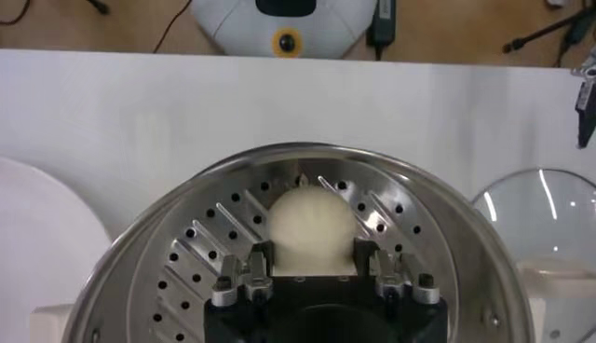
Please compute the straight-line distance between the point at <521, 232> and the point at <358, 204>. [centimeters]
32.2 cm.
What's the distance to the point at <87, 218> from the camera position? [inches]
13.9 in.
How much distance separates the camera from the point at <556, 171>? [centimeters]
43.4 cm.
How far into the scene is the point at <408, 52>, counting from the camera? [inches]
44.7 in.
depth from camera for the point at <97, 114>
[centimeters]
36.3 cm.
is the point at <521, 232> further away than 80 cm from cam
No.
